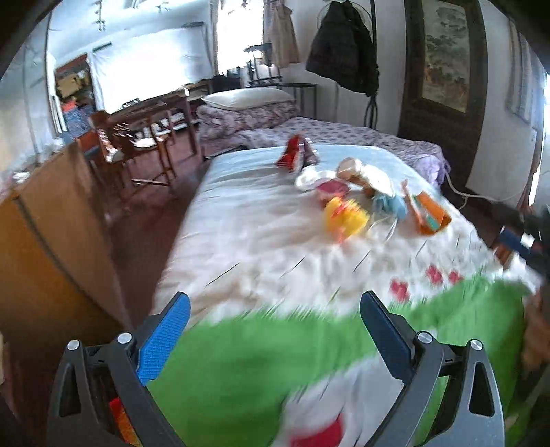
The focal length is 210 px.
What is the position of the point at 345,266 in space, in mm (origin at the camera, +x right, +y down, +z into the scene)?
(80, 37, 231)

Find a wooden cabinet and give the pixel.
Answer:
[52,241]

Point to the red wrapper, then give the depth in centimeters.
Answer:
(296, 154), 35.3 centimeters

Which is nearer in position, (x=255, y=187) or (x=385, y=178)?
(x=385, y=178)

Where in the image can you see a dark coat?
(343, 44)

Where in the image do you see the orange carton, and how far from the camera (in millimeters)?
(429, 213), 277 millimeters

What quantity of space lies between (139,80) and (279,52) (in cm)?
236.0

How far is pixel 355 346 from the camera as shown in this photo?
14.6 cm

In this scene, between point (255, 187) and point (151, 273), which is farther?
point (151, 273)

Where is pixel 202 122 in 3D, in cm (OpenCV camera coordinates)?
(-59.1, -90.6, 148.5)

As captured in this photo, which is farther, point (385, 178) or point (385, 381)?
point (385, 178)

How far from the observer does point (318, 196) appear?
0.310 m

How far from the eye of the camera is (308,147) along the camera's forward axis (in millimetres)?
339

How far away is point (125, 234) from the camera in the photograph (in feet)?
3.694

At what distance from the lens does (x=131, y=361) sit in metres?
0.050

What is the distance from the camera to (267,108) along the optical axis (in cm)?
146.0

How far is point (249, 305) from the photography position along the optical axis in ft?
0.617

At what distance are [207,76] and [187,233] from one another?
12.461 ft

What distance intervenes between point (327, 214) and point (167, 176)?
139.3cm

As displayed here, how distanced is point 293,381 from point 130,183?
6.587 ft

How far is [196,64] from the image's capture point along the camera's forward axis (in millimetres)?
2506

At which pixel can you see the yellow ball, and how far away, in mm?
(345, 215), 250 mm
